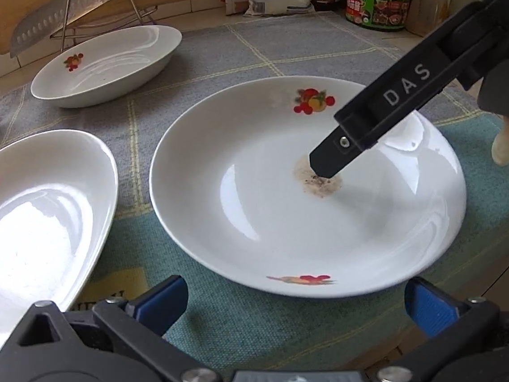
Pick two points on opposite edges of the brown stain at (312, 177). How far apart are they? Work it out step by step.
True span ≈ 3.2 cm
Endpoints: (294, 166), (335, 192)
Apparent span = √((335 − 294)² + (192 − 166)²) = 49 px
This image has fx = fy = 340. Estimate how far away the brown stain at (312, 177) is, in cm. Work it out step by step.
Distance = focal length × true span / apparent span = 340 × 3.2 / 49 = 22.2 cm
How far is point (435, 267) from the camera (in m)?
0.177
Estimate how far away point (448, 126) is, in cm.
27.2
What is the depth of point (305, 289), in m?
0.133
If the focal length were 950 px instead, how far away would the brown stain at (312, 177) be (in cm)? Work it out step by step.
Distance = focal length × true span / apparent span = 950 × 3.2 / 49 = 62.0 cm
